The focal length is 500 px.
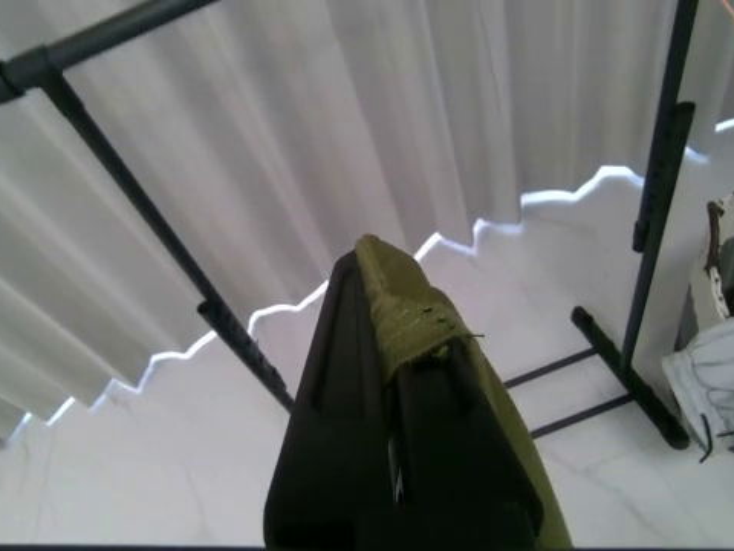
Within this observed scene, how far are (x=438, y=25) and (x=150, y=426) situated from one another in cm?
140.1

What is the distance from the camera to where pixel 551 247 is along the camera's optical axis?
1.558 meters

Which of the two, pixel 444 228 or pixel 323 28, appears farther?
pixel 444 228

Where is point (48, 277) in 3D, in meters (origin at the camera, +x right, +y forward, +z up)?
(-0.880, 1.293, -0.006)

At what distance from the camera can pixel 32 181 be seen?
3.623ft

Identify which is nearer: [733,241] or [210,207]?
[733,241]

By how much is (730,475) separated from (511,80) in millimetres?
1028

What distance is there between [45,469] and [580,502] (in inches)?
61.14

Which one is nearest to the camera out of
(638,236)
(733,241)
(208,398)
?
(638,236)

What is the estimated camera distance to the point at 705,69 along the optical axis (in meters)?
1.440

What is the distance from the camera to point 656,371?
123.9 cm

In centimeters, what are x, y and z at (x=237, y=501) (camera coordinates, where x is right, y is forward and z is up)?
(-34.6, 129.2, -60.6)

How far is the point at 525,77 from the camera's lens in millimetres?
1330

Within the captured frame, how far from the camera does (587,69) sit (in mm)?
1365

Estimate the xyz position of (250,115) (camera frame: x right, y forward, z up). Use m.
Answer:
(-0.282, 1.171, 0.385)

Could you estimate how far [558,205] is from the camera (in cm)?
164.8

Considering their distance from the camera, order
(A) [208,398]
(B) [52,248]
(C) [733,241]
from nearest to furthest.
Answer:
(C) [733,241]
(B) [52,248]
(A) [208,398]

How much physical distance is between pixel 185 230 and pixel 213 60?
0.466 metres

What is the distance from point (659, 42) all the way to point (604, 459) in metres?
1.047

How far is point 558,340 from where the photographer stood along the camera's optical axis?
1.358 m

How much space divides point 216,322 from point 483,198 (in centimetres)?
106.2

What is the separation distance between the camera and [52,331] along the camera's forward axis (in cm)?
140.3
